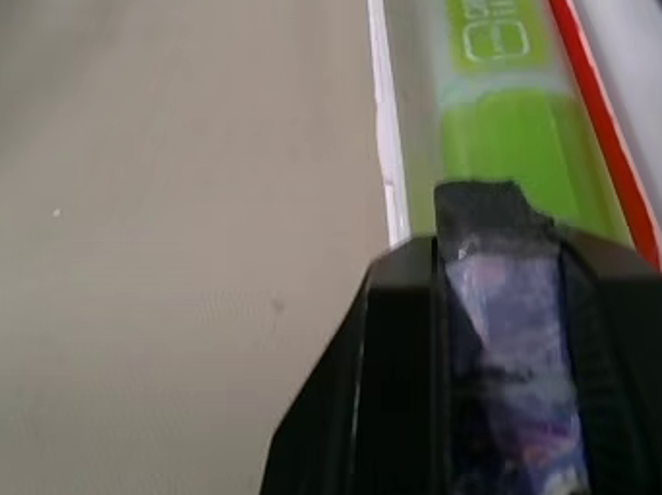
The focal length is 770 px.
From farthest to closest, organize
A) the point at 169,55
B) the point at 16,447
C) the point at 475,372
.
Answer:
the point at 169,55, the point at 16,447, the point at 475,372

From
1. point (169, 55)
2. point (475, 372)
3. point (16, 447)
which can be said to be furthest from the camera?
point (169, 55)

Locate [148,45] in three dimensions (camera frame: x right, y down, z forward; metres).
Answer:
(-0.045, -0.051, 0.194)

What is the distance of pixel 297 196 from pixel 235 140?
22 mm

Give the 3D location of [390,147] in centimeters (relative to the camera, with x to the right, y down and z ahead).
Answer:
(1.2, -2.0, 14.9)

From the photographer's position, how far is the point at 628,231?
12.0cm

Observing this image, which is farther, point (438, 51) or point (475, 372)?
point (438, 51)

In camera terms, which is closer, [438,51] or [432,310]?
[432,310]

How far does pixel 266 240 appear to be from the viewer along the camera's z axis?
0.151m

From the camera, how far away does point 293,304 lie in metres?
0.141

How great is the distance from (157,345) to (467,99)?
7.1cm

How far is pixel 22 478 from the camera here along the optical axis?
0.429 feet

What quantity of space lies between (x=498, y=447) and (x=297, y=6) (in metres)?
0.148

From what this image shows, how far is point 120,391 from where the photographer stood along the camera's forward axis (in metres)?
0.137

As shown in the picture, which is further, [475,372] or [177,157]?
[177,157]

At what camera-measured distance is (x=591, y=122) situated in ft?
0.443

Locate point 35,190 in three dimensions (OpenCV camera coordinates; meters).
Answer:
(-0.062, -0.012, 0.170)

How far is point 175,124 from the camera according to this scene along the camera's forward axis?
175mm

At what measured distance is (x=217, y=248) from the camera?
0.497 ft

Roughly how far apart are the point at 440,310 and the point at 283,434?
0.064 feet

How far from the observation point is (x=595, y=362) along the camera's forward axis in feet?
0.227
